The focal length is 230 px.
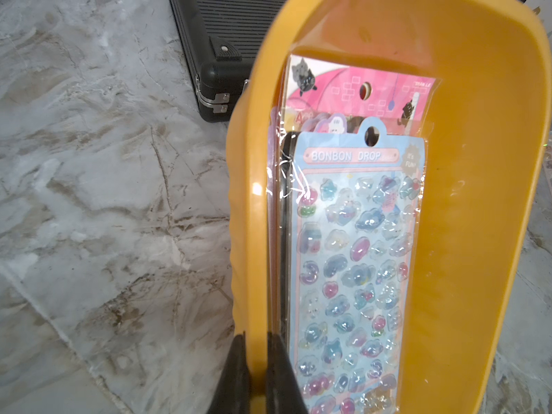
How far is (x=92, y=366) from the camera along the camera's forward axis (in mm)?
146

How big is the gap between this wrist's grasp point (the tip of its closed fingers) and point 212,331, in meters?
0.101

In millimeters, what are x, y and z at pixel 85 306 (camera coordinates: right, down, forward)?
(-139, 67, 157)

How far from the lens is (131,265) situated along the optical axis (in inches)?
6.92

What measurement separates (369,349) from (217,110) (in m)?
0.228

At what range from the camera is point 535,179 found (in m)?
0.129

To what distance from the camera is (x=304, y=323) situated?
0.126m

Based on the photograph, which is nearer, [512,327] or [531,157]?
[531,157]

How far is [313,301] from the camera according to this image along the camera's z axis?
12.6 cm

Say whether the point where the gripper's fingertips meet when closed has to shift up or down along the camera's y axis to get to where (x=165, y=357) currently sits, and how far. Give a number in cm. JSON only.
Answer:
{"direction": "down", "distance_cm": 4.9}

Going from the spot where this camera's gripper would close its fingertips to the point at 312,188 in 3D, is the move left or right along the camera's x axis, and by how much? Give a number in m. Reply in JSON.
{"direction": "right", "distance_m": 0.024}

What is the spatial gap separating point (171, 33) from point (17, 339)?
31.9 cm

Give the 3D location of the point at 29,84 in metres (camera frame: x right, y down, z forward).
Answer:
(-0.232, -0.109, 0.206)

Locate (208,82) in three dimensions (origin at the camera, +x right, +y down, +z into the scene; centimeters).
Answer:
(-6.1, -10.3, 20.6)

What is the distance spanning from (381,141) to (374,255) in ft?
0.198

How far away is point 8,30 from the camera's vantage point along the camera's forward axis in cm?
22.0

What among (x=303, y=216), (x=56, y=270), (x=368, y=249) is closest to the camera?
(x=303, y=216)

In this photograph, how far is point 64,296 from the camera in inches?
6.10

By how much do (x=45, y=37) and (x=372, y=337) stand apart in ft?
1.292

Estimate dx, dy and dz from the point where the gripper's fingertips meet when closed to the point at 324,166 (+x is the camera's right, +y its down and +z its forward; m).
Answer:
(0.030, -0.072, 0.022)

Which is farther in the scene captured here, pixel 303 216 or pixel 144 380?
pixel 144 380

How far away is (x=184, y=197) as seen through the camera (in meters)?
0.210

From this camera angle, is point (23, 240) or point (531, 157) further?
point (23, 240)

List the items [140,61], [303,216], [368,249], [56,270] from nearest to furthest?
[303,216] < [368,249] < [56,270] < [140,61]

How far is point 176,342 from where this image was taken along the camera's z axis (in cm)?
16.6

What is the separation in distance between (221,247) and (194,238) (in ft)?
0.081

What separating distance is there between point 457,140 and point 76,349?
0.907ft
